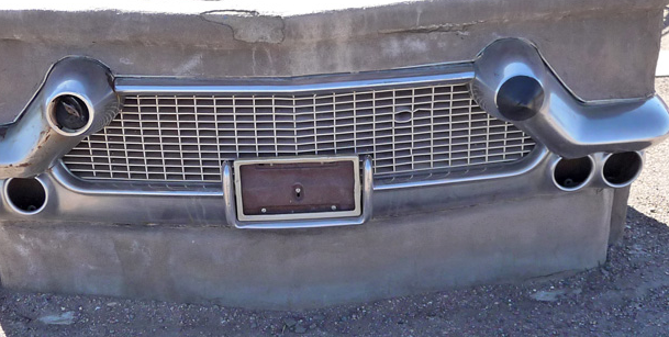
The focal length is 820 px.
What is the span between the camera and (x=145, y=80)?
2884 millimetres

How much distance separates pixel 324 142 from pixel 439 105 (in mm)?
452

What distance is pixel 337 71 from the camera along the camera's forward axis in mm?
2901

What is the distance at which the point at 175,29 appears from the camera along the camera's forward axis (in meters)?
2.79

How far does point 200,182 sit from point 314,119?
51cm

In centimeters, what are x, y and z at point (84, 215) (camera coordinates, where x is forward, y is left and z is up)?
(313, 97, -18)

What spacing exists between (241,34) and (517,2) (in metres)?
1.00

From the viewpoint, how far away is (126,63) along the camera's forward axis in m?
2.90

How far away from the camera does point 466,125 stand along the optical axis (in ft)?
10.1

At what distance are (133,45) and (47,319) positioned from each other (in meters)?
1.21

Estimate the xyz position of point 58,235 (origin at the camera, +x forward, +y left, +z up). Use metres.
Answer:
(3.26, 1.12, -0.27)

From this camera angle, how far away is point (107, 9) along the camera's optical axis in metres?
2.82

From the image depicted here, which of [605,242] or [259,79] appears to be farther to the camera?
[605,242]

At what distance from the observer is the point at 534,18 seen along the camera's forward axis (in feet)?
9.80

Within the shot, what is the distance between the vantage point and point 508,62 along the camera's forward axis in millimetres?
2932

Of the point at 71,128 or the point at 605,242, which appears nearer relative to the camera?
the point at 71,128

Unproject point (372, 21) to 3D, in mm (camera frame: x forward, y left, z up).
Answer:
(2827, -133, 511)

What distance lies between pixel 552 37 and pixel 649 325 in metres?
1.17

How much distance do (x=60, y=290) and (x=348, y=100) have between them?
4.85 feet

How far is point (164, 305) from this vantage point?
3.32 meters
